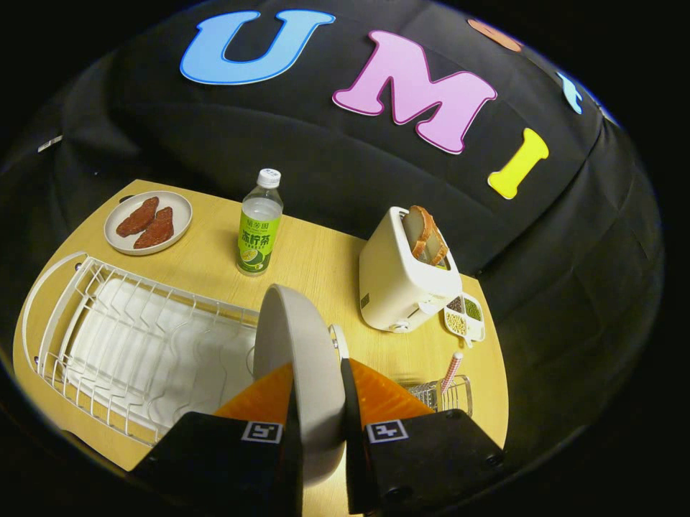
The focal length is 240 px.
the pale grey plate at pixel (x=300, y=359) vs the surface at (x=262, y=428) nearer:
the surface at (x=262, y=428)
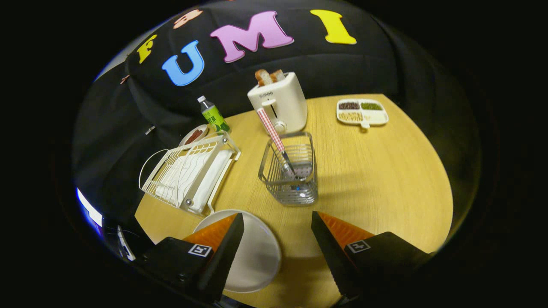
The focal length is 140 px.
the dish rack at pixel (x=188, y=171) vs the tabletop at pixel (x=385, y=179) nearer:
the tabletop
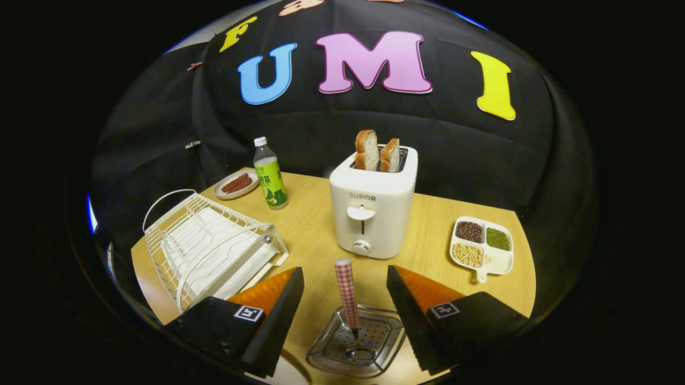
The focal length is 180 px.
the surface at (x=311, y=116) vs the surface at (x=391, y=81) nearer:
the surface at (x=391, y=81)
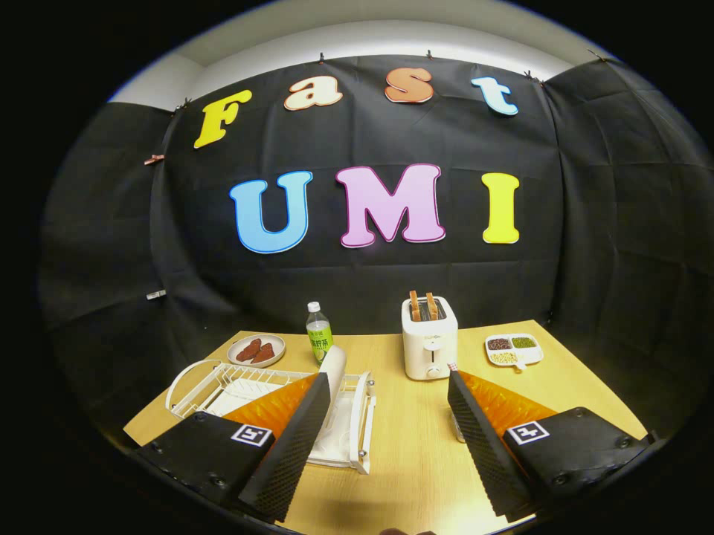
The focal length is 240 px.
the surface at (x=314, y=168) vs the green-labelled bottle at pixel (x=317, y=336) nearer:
the green-labelled bottle at pixel (x=317, y=336)
